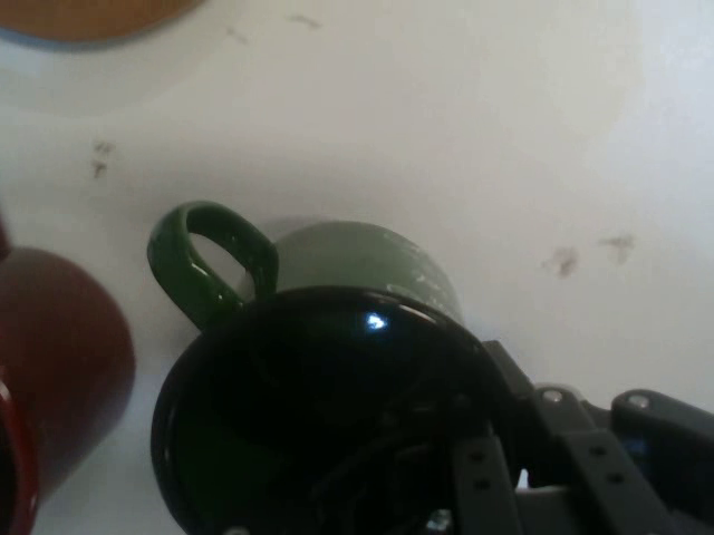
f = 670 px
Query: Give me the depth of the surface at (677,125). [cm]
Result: Roughly 24.6 cm
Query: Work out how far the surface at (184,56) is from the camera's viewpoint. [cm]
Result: Roughly 24.8 cm
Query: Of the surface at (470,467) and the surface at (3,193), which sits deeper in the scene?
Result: The surface at (3,193)
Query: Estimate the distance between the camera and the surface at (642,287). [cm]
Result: Roughly 25.9 cm
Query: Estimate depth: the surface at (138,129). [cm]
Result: Roughly 25.4 cm
